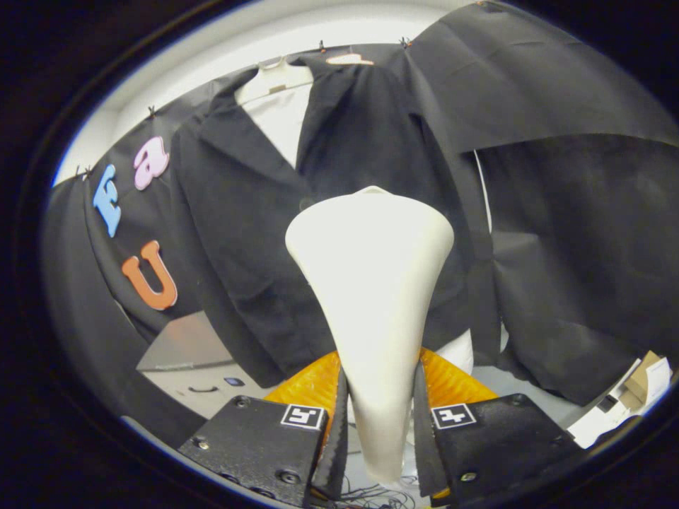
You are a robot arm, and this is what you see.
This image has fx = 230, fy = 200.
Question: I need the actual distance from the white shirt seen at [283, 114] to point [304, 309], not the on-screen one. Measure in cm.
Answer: 31.2

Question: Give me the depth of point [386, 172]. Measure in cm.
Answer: 28.6

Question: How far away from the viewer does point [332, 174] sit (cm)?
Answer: 27.8

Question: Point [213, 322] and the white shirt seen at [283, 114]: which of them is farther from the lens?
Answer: point [213, 322]

